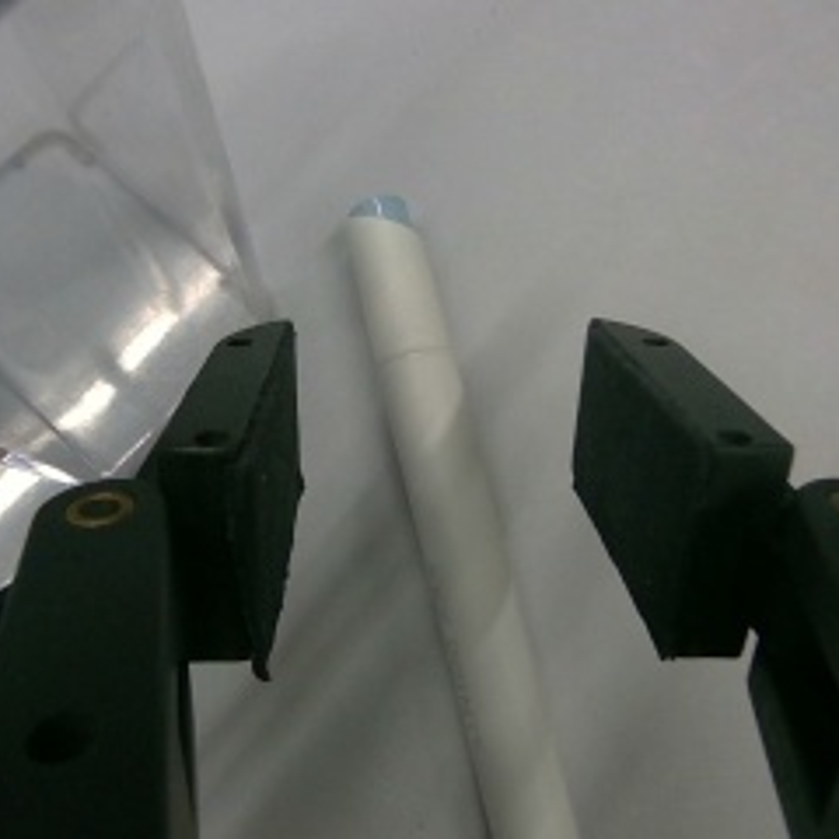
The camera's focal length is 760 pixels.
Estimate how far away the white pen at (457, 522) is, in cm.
12.1
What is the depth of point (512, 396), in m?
0.132
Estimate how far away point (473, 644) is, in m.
0.112
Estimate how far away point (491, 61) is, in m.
0.148
